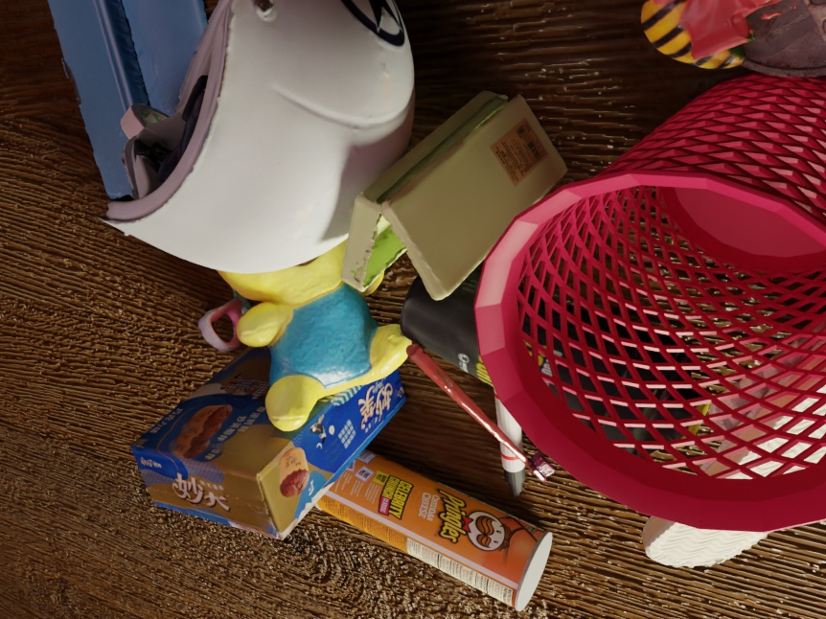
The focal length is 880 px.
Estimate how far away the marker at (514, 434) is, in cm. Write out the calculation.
Edges: (505, 407), (514, 496)
Physical size across the view: about 7.7 cm
Size in the image = sqrt((514 - 505)^2 + (496 - 407)^2) = 89 px
Depth = focal length * physical size / size in the image = 880 * 7.7 / 89 = 76.1 cm
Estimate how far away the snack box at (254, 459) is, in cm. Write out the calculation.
Edges: (131, 447), (405, 395)
Physical size across the view: about 25.0 cm
Size in the image = sqrt((405 - 131)^2 + (447 - 395)^2) = 279 px
Depth = focal length * physical size / size in the image = 880 * 25.0 / 279 = 78.9 cm
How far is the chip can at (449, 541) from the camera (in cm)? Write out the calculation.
Edges: (342, 473), (541, 575)
Physical size across the view: about 21.2 cm
Size in the image = sqrt((541 - 342)^2 + (575 - 473)^2) = 224 px
Depth = focal length * physical size / size in the image = 880 * 21.2 / 224 = 83.3 cm
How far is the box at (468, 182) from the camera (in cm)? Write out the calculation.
Edges: (352, 286), (531, 109)
Physical size across the view: about 16.2 cm
Size in the image = sqrt((531 - 352)^2 + (286 - 109)^2) = 252 px
Depth = focal length * physical size / size in the image = 880 * 16.2 / 252 = 56.6 cm
